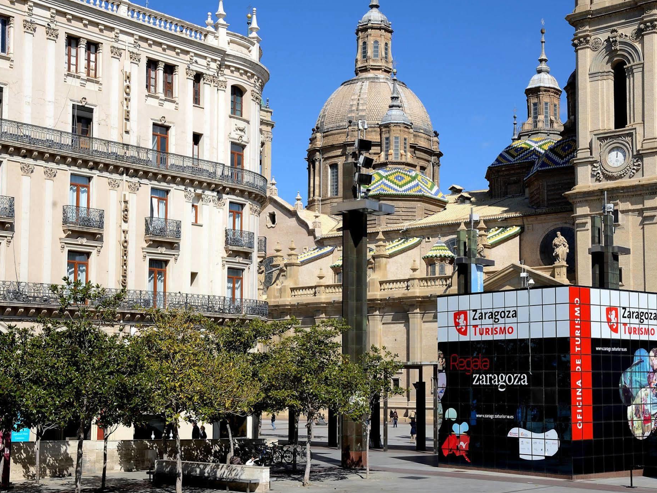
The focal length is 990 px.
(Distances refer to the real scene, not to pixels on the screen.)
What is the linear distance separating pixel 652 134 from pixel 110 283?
111 feet

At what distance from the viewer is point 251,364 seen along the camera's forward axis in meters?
33.0

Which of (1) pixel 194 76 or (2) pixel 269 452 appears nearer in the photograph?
(2) pixel 269 452

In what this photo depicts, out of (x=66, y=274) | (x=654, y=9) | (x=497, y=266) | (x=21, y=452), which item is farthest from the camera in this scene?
(x=497, y=266)

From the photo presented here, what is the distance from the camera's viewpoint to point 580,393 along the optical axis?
32895 mm

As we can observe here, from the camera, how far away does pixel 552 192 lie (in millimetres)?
70407

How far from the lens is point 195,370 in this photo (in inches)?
1102

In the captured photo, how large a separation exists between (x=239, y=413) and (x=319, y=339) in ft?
11.2

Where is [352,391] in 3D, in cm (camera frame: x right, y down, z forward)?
(75, 464, 3157)

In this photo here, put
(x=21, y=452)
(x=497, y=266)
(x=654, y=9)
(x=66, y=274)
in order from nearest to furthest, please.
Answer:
(x=21, y=452), (x=66, y=274), (x=654, y=9), (x=497, y=266)

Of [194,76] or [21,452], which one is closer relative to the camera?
[21,452]

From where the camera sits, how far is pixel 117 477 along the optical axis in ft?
105

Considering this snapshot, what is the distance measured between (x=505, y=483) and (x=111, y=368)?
1316 cm

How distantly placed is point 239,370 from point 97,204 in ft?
40.9

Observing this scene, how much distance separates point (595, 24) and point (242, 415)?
39287 mm

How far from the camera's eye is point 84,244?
3890cm

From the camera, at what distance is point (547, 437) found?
3311 cm

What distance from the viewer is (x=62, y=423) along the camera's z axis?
24.8 metres

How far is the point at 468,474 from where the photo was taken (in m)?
33.9

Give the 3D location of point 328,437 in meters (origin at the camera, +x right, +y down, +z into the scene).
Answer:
(-0.02, 9.94, 51.53)

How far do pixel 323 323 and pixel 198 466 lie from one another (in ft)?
19.8

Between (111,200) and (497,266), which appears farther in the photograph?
(497,266)

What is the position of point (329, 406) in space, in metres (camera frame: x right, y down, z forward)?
(0.03, 5.04, 31.18)
